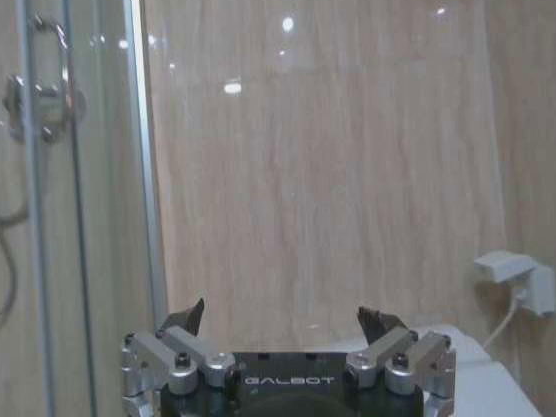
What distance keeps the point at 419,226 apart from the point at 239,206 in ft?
1.69

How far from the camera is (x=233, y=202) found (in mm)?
900

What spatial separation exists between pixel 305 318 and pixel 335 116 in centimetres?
43.8

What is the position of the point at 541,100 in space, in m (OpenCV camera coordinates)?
(0.648, -0.200, 0.806)

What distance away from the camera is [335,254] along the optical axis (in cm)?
91.6

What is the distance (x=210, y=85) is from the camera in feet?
3.00

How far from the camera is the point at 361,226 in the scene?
92.3cm

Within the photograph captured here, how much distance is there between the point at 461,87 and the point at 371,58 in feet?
0.90

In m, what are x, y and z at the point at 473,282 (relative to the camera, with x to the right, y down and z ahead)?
(0.559, 0.159, 0.931)

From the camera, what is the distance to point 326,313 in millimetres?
911

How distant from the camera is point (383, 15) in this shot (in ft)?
3.09

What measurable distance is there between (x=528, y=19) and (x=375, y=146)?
431 millimetres

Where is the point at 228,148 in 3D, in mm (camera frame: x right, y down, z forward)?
(-142, -126, 906)

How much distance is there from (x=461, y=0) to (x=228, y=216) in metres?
0.83

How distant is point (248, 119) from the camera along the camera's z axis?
913 mm

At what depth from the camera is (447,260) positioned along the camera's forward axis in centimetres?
93.2

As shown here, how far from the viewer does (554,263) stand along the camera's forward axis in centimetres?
79.8

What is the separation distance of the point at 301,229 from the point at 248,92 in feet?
1.08
